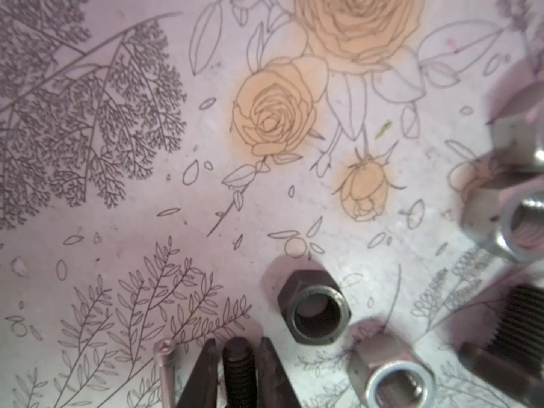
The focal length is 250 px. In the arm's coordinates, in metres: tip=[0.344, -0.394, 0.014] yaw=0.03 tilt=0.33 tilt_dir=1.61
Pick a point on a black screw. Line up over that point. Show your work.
Black screw: pixel (239, 377)
Spot straight below the gripper: (241, 346)
Offset right in the image ≈ 0.000 m
Offset up in the image ≈ -0.002 m
Image right, in the arm's axes = (cos(yaw), sin(yaw)) = (cos(0.03), sin(0.03)) = (1.000, 0.030)
Image up, in the arm's axes = (-sin(yaw), cos(yaw)) = (-0.030, 1.000)
Move = offset right · image right + offset up · image up = 0.000 · (1.000, 0.030) + (-0.002) · (-0.030, 1.000) = (0.000, -0.002) m
Target = tip + move = (0.344, -0.394) + (0.000, -0.002) = (0.344, -0.396) m
Distance to move = √(0.000² + (-0.002)²) = 0.002 m
Lined up to begin with (within 0.02 m)? 0.002 < 0.02, so yes
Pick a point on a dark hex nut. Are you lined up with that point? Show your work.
Dark hex nut: pixel (316, 310)
Spot straight below the gripper: (241, 346)
Offset right in the image ≈ 0.026 m
Offset up in the image ≈ 0.016 m
Image right, in the arm's axes = (cos(yaw), sin(yaw)) = (cos(0.03), sin(0.03)) = (1.000, 0.030)
Image up, in the arm's axes = (-sin(yaw), cos(yaw)) = (-0.030, 1.000)
Move = offset right · image right + offset up · image up = 0.026 · (1.000, 0.030) + 0.016 · (-0.030, 1.000) = (0.026, 0.017) m
Target = tip + move = (0.344, -0.394) + (0.026, 0.017) = (0.370, -0.377) m
Distance to move = √(0.026² + 0.017²) = 0.031 m
Lined up (within 0.02 m)? 0.031 ≥ 0.02, so no
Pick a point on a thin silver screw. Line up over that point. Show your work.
Thin silver screw: pixel (167, 377)
Spot straight below the gripper: (241, 346)
Offset right in the image ≈ -0.028 m
Offset up in the image ≈ -0.010 m
Image right, in the arm's axes = (cos(yaw), sin(yaw)) = (cos(0.03), sin(0.03)) = (1.000, 0.030)
Image up, in the arm's axes = (-sin(yaw), cos(yaw)) = (-0.030, 1.000)
Move = offset right · image right + offset up · image up = -0.028 · (1.000, 0.030) + (-0.010) · (-0.030, 1.000) = (-0.028, -0.011) m
Target = tip + move = (0.344, -0.394) + (-0.028, -0.011) = (0.316, -0.405) m
Distance to move = √((-0.028)² + (-0.011)²) = 0.030 m
Lined up to begin with (within 0.02 m)? 0.030 ≥ 0.02, so no
